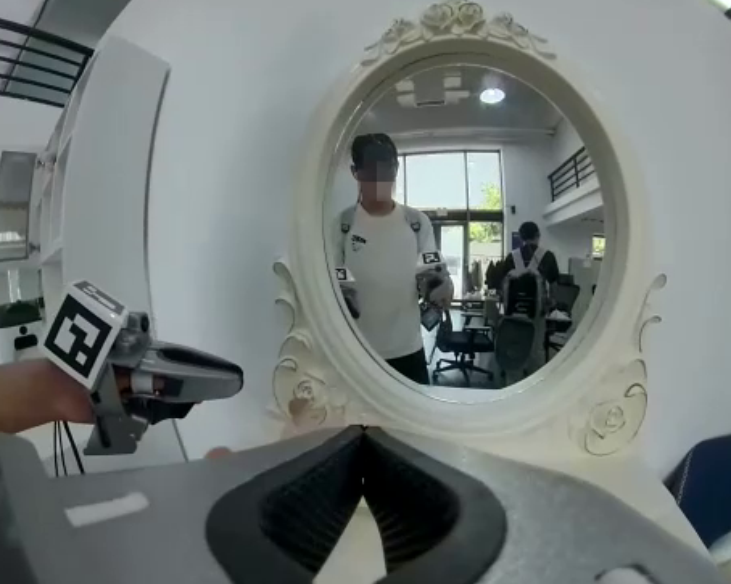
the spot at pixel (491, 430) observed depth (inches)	12.1
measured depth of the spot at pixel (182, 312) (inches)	21.1
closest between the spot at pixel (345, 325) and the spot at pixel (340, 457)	spot at pixel (340, 457)
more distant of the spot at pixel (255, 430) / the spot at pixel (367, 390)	spot at pixel (255, 430)
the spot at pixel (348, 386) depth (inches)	14.7
